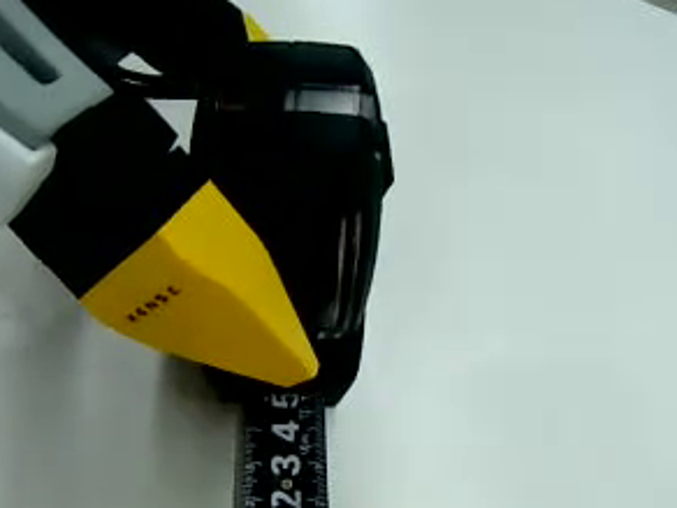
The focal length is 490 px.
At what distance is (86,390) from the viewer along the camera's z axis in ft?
0.461

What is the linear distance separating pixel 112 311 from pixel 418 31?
297mm

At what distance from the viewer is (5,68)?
0.186 ft

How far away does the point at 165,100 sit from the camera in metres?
0.240

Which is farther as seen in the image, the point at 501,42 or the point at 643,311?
the point at 501,42

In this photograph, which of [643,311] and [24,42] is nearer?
[24,42]

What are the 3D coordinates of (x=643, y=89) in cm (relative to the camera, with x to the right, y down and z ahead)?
(23.3, -13.1, 30.8)

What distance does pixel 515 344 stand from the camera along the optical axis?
0.164 metres

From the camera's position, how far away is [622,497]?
0.428 feet

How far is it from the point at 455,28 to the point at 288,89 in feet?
0.868

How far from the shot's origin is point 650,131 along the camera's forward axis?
0.270 m

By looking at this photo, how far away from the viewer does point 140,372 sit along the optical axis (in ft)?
0.481

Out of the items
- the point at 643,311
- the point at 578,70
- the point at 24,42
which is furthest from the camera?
the point at 578,70

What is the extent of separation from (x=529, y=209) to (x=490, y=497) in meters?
0.126

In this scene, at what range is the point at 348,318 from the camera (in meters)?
0.114

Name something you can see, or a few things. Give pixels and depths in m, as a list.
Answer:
- case (318, 216): 0.102 m

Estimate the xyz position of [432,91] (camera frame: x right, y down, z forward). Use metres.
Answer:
(0.053, -0.091, 0.259)

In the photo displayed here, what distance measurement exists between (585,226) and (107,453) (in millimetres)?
212
